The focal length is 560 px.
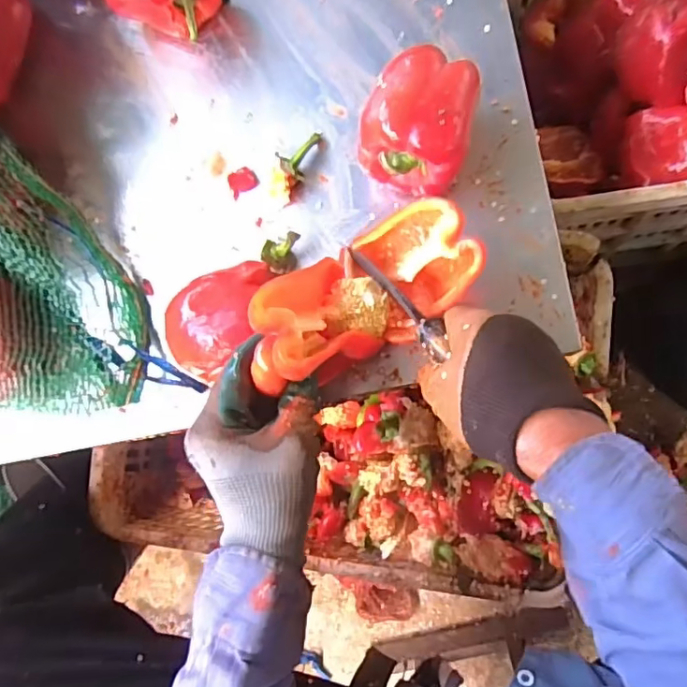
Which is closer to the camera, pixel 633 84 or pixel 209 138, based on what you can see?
pixel 209 138

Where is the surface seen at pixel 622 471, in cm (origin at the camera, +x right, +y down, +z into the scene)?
(15.0, 6.9, 28.7)

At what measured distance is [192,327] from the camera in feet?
1.48

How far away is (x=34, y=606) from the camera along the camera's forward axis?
16.49 inches

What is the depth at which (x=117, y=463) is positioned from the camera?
2.035 ft

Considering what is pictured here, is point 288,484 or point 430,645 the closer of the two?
point 288,484

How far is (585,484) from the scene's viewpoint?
0.29 m

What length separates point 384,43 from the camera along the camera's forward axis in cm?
49.1

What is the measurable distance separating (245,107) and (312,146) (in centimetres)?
7.5

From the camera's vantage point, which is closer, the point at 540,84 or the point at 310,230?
the point at 310,230

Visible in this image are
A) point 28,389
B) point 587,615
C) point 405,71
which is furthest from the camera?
point 28,389

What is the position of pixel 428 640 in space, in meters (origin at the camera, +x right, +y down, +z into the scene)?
(0.123, 0.429, 0.756)

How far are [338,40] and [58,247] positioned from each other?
29.5 cm

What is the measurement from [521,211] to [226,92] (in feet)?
0.92

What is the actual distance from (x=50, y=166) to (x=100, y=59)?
111 mm

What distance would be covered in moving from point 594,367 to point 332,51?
1.200ft

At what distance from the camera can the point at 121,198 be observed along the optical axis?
1.760 ft

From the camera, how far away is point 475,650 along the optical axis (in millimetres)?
734

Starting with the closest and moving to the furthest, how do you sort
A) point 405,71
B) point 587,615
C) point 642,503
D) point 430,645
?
1. point 642,503
2. point 587,615
3. point 405,71
4. point 430,645

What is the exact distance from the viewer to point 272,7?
1.718 feet

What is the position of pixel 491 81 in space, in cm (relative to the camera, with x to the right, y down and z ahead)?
(12.2, -21.0, 47.1)

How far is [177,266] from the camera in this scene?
1.656 ft

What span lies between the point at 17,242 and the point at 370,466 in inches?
14.58
